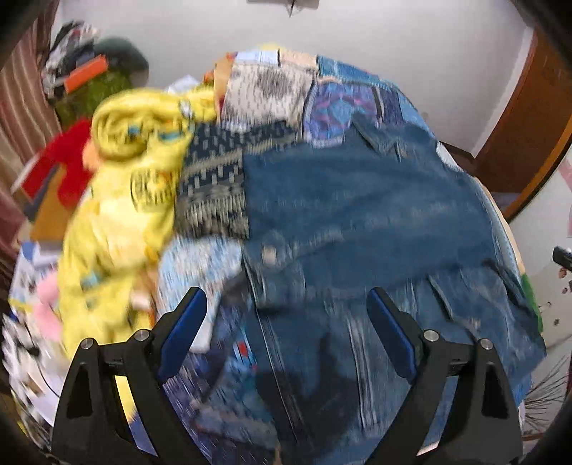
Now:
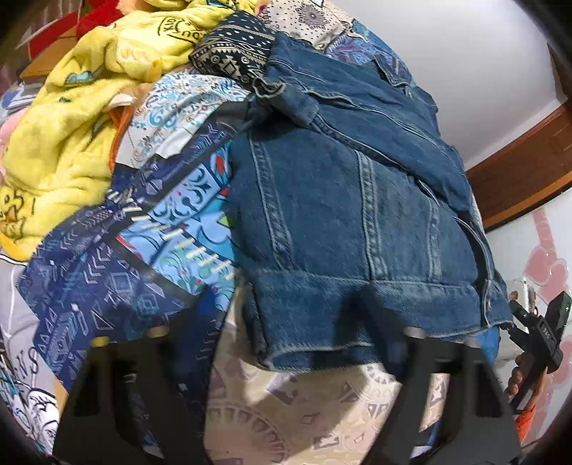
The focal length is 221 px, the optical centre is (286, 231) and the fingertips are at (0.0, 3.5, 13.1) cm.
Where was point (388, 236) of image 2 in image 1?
[380, 389]
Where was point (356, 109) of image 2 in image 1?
[347, 241]
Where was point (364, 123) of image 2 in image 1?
[358, 254]
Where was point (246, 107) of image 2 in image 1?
[245, 278]
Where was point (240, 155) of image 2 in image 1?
[255, 339]
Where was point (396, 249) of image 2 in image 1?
[388, 397]
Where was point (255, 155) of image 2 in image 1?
[266, 340]
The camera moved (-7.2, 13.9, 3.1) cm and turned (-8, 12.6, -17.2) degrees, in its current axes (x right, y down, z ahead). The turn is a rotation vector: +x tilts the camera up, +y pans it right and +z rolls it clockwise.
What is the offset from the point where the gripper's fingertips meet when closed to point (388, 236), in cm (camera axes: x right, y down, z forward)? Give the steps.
In image 1: (380, 389)
Lens distortion: too large to triangulate
Estimated depth ~ 14.0 cm
Right of the camera ~ 7.0 cm
Down from the camera ~ 0.3 cm
From the fingertips = (right, down, depth) - fingertips = (7.0, 0.3, 14.0) - (0.0, 3.5, 13.1) = (7.0, -3.2, 0.9) cm
If I closed now, would that point be between the fingertips? no
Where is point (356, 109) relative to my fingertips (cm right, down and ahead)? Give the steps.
In image 1: (347, 241)
Lens distortion: too large to triangulate
Estimated depth ~ 23.7 cm
Right of the camera ~ 8.9 cm
Down from the camera ~ -15.4 cm
From the fingertips = (right, down, depth) - fingertips = (8.9, -15.4, 23.7) - (0.0, 3.5, 13.1) = (8.9, -18.9, 10.6) cm
If I closed now, would that point be between the fingertips? no
